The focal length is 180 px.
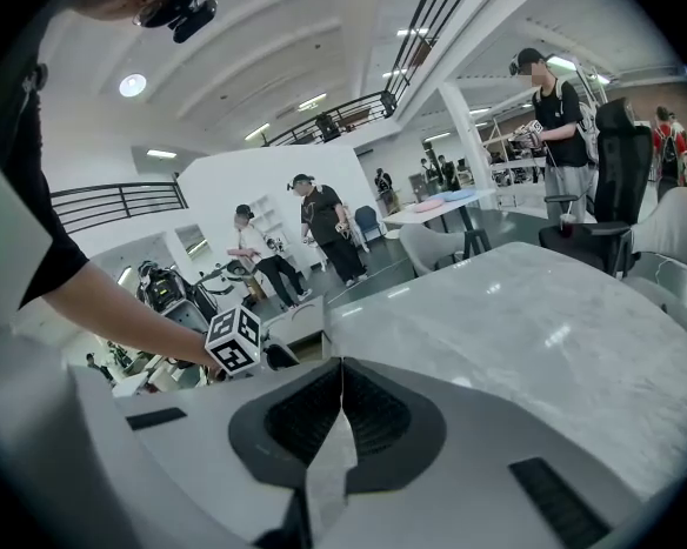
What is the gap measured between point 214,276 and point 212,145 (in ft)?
18.067

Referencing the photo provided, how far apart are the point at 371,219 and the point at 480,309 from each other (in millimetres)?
3336

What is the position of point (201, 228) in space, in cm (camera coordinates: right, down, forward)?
(-331.9, -106.1, 342.3)

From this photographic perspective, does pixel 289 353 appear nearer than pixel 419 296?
Yes

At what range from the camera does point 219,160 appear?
2928 mm

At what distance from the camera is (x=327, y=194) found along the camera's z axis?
1938mm

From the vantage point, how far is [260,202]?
128.20 inches

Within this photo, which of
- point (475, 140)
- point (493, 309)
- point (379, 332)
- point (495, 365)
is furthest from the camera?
point (475, 140)

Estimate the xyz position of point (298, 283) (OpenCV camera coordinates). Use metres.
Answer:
(-0.704, 0.148, 2.707)

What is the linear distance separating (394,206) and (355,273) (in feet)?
13.517

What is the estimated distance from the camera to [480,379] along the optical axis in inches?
7.94

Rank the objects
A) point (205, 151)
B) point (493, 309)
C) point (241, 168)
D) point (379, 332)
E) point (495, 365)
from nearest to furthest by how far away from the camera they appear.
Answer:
point (495, 365) < point (493, 309) < point (379, 332) < point (241, 168) < point (205, 151)

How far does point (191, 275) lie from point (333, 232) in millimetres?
3328

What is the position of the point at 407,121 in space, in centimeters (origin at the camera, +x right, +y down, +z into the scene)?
(169.2, -399.6, 361.5)

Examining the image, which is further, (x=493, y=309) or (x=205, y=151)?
(x=205, y=151)

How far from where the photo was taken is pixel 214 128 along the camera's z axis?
14.497ft

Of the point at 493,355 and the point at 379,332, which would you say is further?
the point at 379,332

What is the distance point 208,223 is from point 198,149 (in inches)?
137.40

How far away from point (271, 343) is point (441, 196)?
155.0 cm

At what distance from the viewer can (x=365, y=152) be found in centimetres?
490.3

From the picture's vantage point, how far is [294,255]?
360.7 centimetres

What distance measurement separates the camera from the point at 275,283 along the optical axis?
2.286 m

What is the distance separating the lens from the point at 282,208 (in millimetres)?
3399
